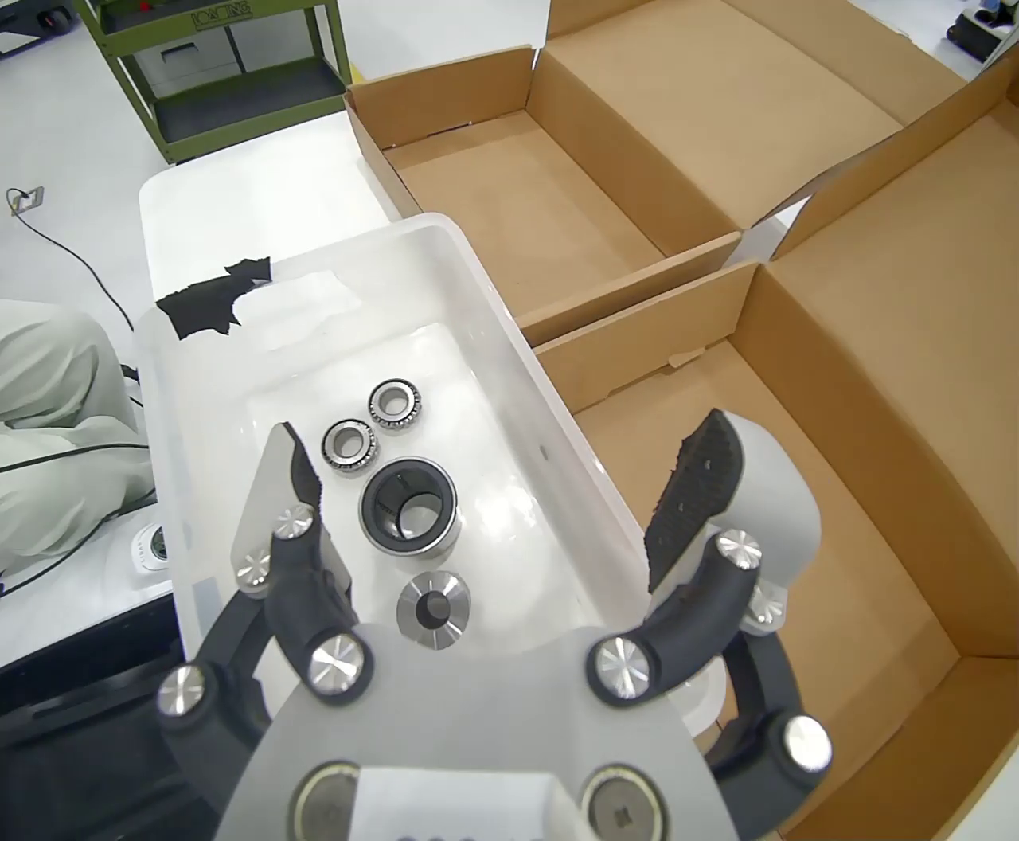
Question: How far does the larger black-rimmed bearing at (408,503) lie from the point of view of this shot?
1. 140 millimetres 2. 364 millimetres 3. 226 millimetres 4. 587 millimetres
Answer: 3.

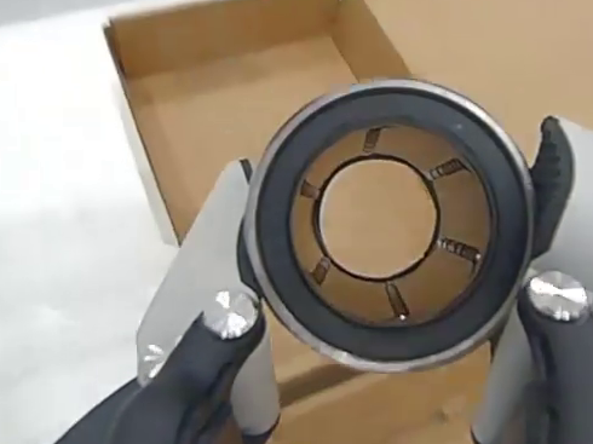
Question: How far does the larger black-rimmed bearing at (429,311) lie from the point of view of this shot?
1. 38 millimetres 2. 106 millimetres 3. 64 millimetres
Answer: 2.

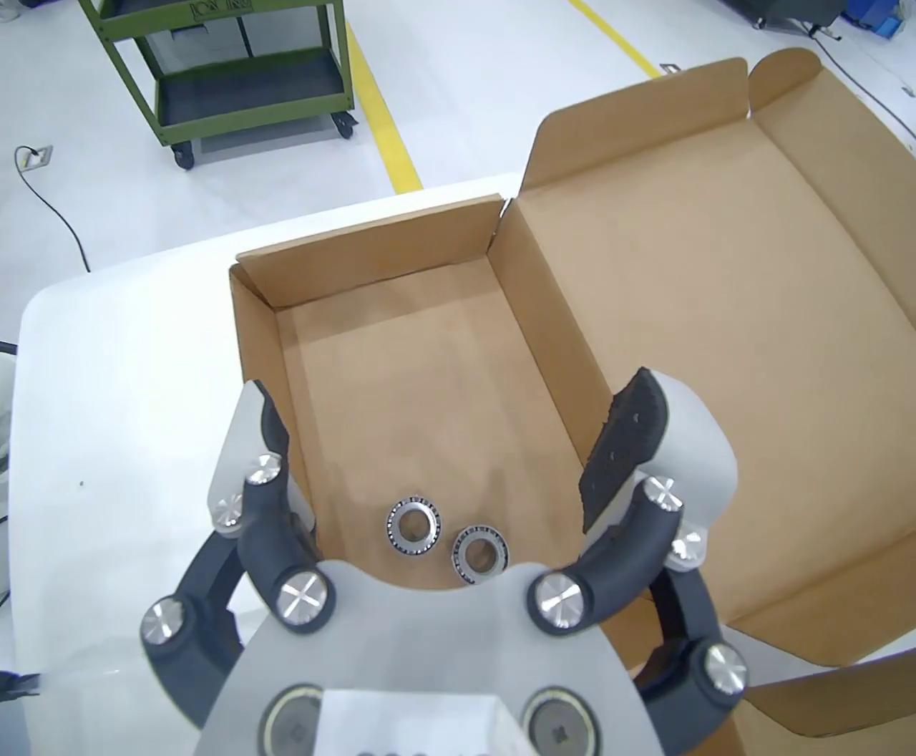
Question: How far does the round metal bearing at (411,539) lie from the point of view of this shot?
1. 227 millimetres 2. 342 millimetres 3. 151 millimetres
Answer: 1.

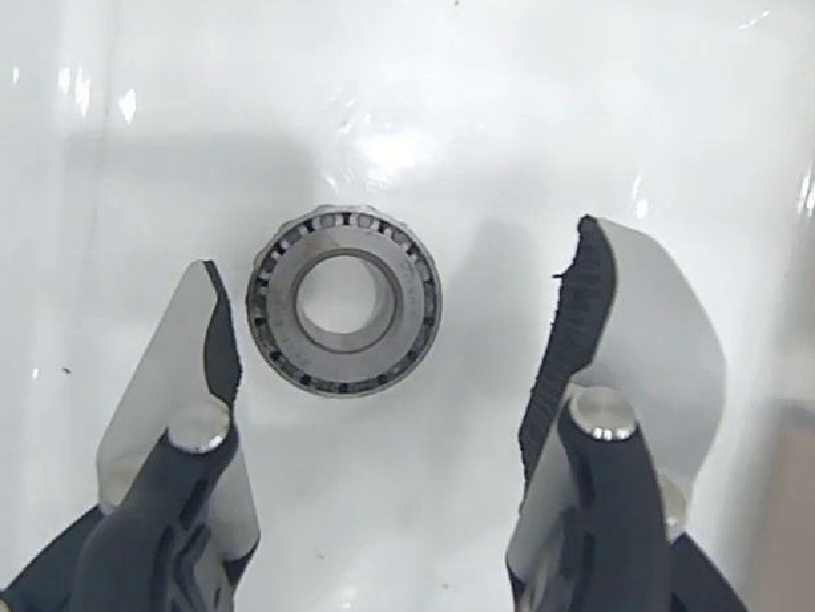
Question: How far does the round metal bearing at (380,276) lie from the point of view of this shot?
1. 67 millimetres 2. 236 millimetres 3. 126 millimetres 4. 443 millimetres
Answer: 3.

